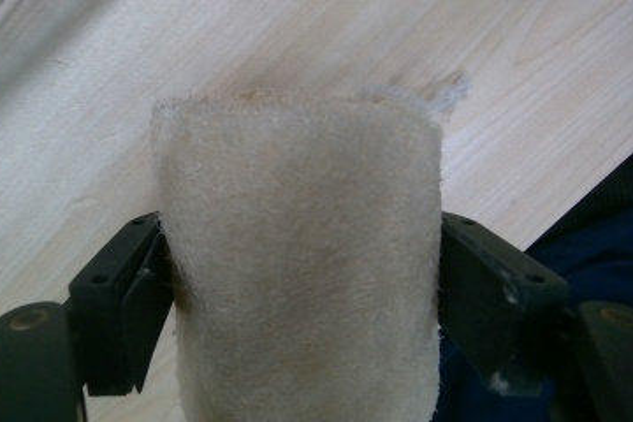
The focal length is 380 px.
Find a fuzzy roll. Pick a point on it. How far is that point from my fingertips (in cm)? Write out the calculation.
Where the fingertips would meet: pixel (294, 236), depth ≈ 11.4 cm
Fuzzy roll: pixel (299, 264), depth ≈ 7.1 cm
Ahead = object depth − fingertip depth = 7.1 − 11.4 = -4.3 cm
Right of the fingertips ≈ -0.3 cm
Down from the fingertips ≈ 0.2 cm
Total distance = √(ahead² + right² + down²) = √((-4.3)² + (-0.3)² + 0.2²) = 4.3 cm
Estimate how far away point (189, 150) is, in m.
0.07
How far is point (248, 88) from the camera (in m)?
0.13
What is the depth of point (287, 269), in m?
0.07
